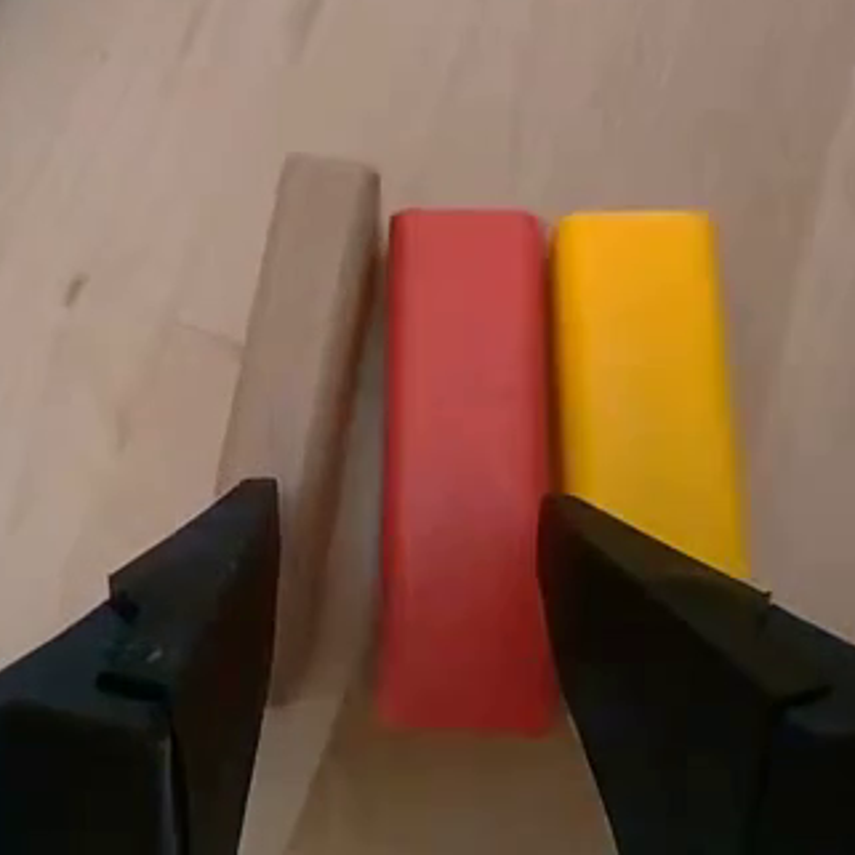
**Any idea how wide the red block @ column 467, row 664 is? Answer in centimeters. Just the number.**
2.2

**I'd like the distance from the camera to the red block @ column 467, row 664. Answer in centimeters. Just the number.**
10.8

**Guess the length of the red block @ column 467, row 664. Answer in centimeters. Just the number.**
7.0

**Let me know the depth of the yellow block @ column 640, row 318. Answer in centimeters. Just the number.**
12.1

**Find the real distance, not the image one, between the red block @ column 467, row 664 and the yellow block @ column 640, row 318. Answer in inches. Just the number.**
2.1

